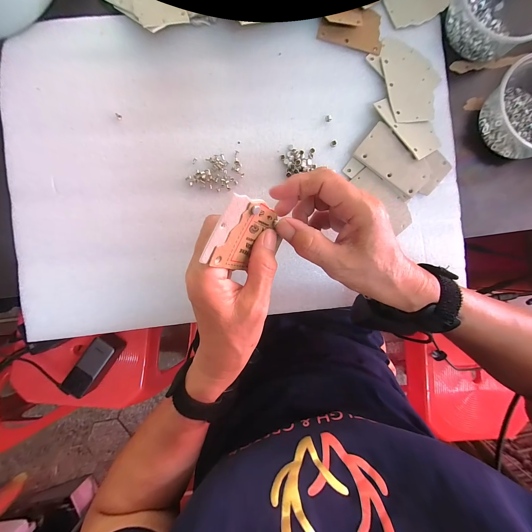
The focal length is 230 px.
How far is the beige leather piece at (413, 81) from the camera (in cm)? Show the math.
Endpoints: (397, 39), (412, 122)
Real span ≈ 10.1 cm
Span in the image = √((412 − 397)² + (122 − 39)²) = 84 px
Distance from the camera = focal length × real span / span in the image = 230 × 10.1 / 84 = 27.7 cm
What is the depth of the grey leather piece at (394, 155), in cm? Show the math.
Endpoints: (365, 137), (424, 185)
Real span ≈ 8.8 cm
Span in the image = √((424 − 365)² + (185 − 137)²) = 76 px
Distance from the camera = focal length × real span / span in the image = 230 × 8.8 / 76 = 26.6 cm
